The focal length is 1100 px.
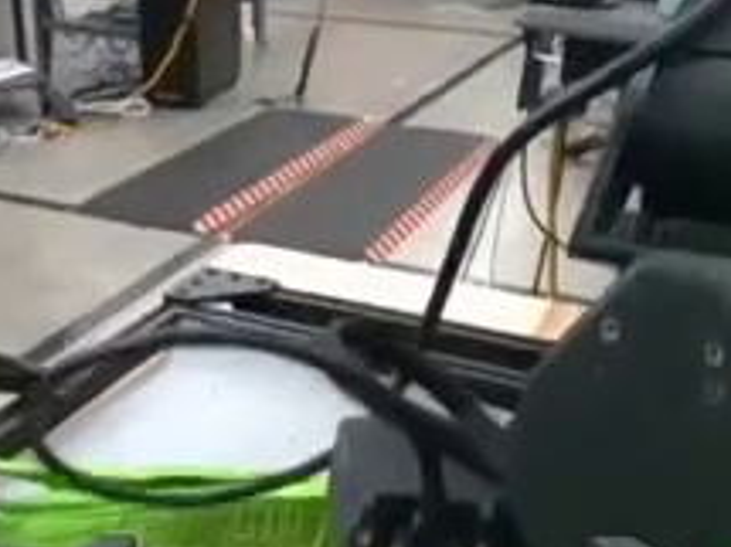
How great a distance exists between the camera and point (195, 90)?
14.532 feet

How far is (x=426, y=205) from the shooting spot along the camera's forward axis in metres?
3.388

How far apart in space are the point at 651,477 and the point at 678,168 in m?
0.102

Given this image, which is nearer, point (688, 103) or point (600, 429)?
point (600, 429)

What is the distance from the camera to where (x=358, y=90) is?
15.546 ft

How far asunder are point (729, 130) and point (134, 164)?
3.539 meters

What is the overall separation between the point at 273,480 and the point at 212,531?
0.037 metres

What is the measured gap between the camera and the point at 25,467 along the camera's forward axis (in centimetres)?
52.2

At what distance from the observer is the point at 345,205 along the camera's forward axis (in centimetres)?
337.3

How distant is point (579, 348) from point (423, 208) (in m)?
3.094

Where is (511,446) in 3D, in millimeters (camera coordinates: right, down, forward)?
(36, 44, 275)

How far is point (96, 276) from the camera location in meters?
2.859

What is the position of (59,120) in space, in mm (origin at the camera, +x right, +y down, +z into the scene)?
(-1150, -567, 4112)

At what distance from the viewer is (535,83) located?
3.915 feet

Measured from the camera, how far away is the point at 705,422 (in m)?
0.258

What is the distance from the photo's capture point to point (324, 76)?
489.7 cm

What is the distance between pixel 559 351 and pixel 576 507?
3.8 centimetres

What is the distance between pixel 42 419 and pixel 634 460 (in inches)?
16.46

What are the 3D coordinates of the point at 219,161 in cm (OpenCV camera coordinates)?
(-50.1, -37.1, 375.3)
